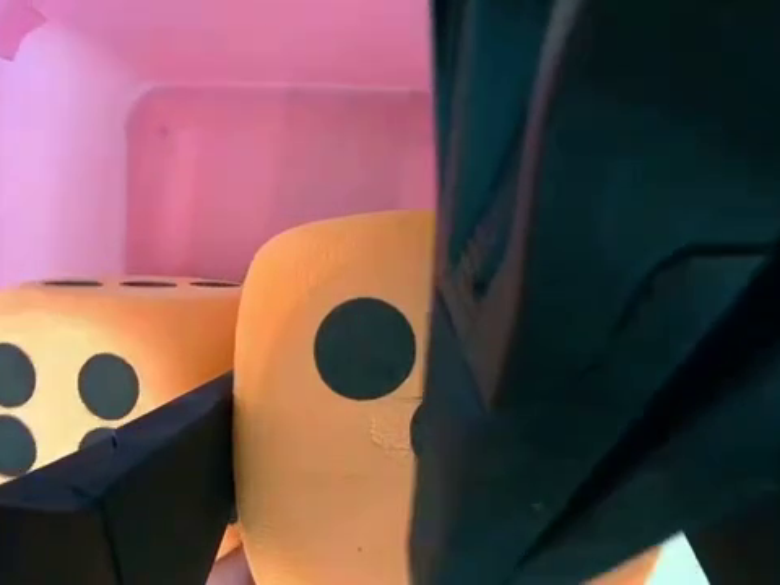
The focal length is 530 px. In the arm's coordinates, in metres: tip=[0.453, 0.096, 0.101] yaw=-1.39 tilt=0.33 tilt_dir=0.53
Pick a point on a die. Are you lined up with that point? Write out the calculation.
Die: pixel (75, 351)
Where the gripper would land: (436, 388)
Error right in the picture ≈ -0.067 m
Error up in the picture ≈ 0.009 m
Picture right, in the arm's axes = (cos(yaw), sin(yaw)) = (cos(-1.39), sin(-1.39)) = (0.180, -0.984)
Picture up, in the arm's axes = (-sin(yaw), cos(yaw)) = (0.984, 0.180)
Move = error right × picture right + error up × picture up = -0.067 × (0.180, -0.984) + 0.009 × (0.984, 0.180) = (-0.003, 0.068) m
New position = tip + move = (0.453, 0.096) + (-0.003, 0.068) = (0.450, 0.164) m
Length of the move = √((-0.003)² + 0.068²) = 0.068 m
Lined up (within 0.02 m)? 0.068 ≥ 0.02, so no
